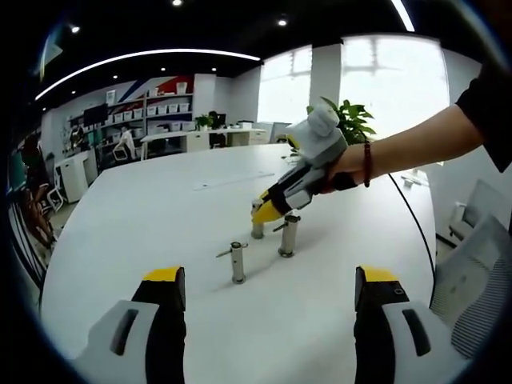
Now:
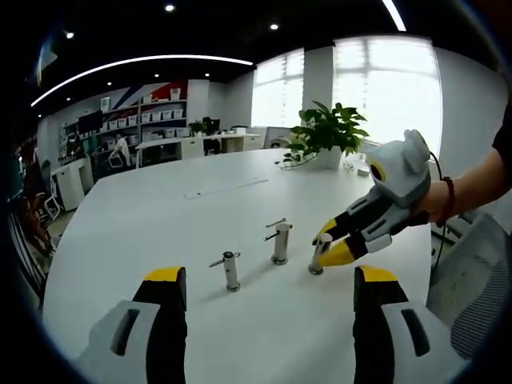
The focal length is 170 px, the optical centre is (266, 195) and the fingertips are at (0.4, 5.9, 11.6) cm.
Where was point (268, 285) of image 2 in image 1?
[274, 277]
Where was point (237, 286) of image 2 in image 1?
[242, 278]
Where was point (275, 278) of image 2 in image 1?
[281, 270]
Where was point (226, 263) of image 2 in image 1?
[233, 253]
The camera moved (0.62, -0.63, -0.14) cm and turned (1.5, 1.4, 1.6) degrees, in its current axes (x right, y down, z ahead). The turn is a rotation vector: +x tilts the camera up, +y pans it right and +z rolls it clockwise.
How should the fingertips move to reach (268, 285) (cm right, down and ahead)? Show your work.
In image 1: (274, 277)
Lens distortion: small
Without the rotation = (274, 277) rotated by (-1.5, -1.4, -1.6) degrees = (272, 282)
Parallax in x = 272 - 268 = 4 px, too small to triangulate
Depth by eye: about 20.8 cm
Right of the camera: about 0.2 cm
Down from the camera: about 12.2 cm
Offset = (right, down, depth) - fingertips = (0.2, 12.2, 20.8) - (0.4, 5.9, 11.6) = (-0.2, 6.3, 9.2) cm
Would the fingertips close on that exact spot? no
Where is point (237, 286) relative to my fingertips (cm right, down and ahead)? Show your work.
In image 1: (242, 278)
Lens distortion: too large to triangulate
Depth by eye: about 19.7 cm
Right of the camera: about -3.8 cm
Down from the camera: about 11.9 cm
Offset = (right, down, depth) - fingertips = (-3.8, 11.9, 19.7) - (0.4, 5.9, 11.6) = (-4.2, 6.0, 8.1) cm
Would the fingertips close on that exact spot? no
